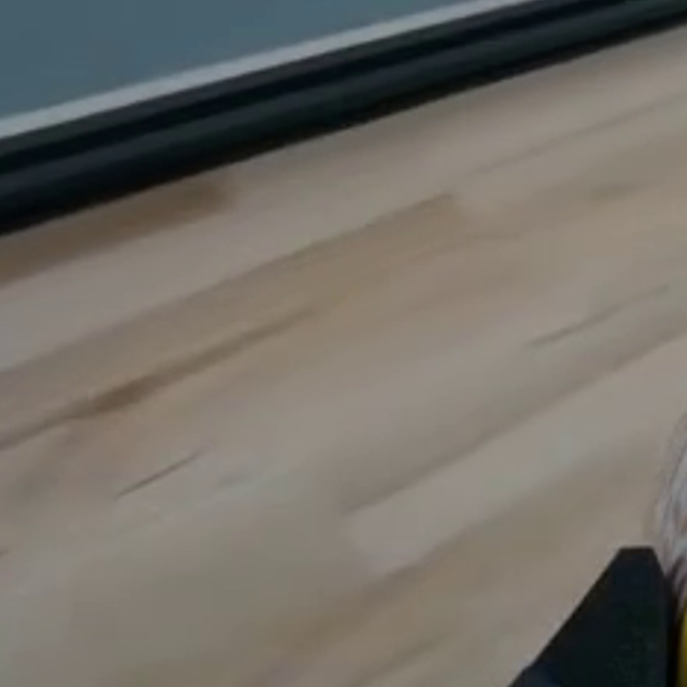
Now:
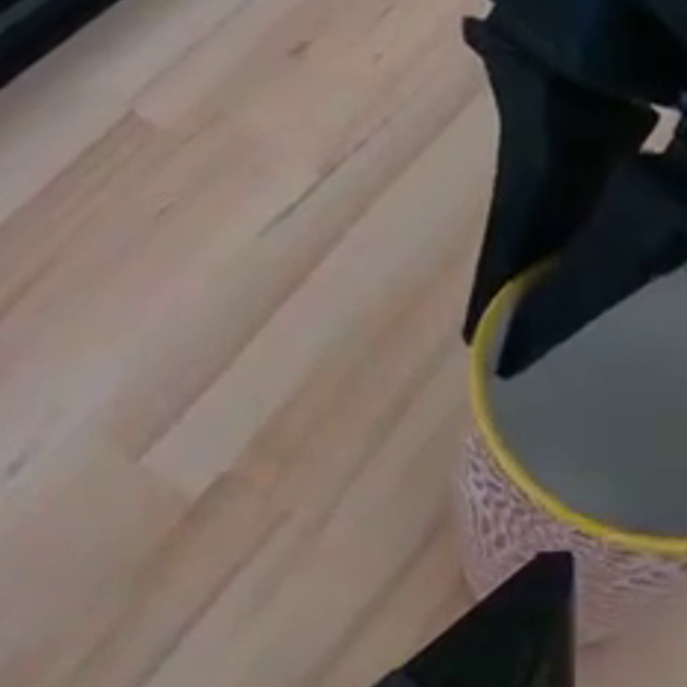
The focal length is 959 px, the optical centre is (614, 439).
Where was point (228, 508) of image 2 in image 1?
[405, 599]
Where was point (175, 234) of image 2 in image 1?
[449, 318]
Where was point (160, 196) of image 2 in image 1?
[449, 278]
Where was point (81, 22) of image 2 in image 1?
[439, 96]
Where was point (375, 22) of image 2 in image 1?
[684, 194]
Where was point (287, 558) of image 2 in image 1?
[440, 670]
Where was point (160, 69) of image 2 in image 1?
[489, 164]
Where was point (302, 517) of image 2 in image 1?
[467, 635]
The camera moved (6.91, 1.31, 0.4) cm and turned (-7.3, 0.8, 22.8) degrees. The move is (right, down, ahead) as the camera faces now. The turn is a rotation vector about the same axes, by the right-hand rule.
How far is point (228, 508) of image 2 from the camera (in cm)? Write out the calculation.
Match in image 1: (405, 599)
Lens distortion: small
Corrected for the turn = (405, 599) rotated by (7.3, -0.8, -22.8) degrees = (449, 548)
Parallax in x = 449 − 228 = 221 px
Pixels from centre = 449 − 614 = -165 px
Depth = (focal length × move right − pixels from centre × move ahead) ÷ parallax = (959 × 6.91 − (-165) × 0.4) ÷ 221 = (6626.69 − (-66)) ÷ 221 = 6692.69 ÷ 221 = 30.3 cm
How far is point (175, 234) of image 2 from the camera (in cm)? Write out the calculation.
Match in image 1: (449, 318)
Lens distortion: small
Corrected for the turn = (449, 318) rotated by (7.3, -0.8, -22.8) degrees = (373, 273)
Parallax in x = 373 − 175 = 198 px
Pixels from centre = 373 − 614 = -241 px
Depth = (focal length × move right − pixels from centre × move ahead) ÷ parallax = (959 × 6.91 − (-241) × 0.4) ÷ 198 = (6626.69 − (-96.4)) ÷ 198 = 6723.09 ÷ 198 = 34.0 cm
